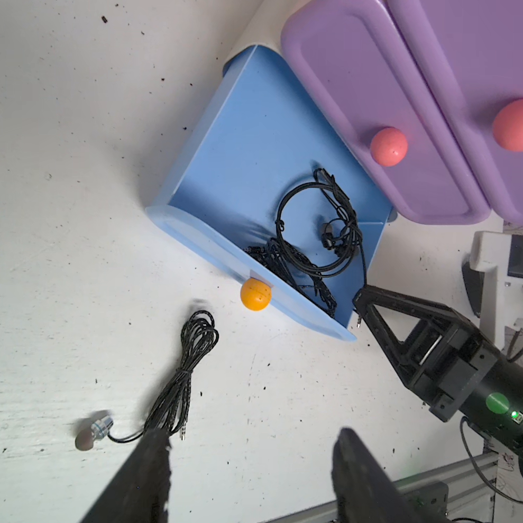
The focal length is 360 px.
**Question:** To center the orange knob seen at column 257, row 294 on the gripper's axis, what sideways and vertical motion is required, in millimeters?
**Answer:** The gripper should go 3 mm right and 55 mm down.

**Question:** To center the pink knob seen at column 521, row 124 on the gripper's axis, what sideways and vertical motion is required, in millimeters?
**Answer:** To center the pink knob seen at column 521, row 124 on the tool axis, the gripper moves 126 mm right and 59 mm up.

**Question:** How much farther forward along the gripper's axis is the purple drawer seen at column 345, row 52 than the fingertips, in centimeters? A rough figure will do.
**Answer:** I'd say 15 cm.

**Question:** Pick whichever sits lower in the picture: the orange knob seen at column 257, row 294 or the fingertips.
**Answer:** In the picture, the fingertips appear lower than the orange knob seen at column 257, row 294.

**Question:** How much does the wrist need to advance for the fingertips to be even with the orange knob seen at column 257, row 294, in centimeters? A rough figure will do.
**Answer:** 15 cm or so.

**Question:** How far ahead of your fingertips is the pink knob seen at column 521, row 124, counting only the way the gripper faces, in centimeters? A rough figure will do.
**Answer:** Looks like 11 cm.

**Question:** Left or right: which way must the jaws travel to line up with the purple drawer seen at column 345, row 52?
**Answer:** Easy: right.

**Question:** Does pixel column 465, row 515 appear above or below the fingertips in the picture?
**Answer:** Pixel column 465, row 515 appears below the fingertips in the picture.

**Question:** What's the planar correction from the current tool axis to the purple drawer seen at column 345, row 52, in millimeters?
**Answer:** Go 50 mm right and 88 mm up.

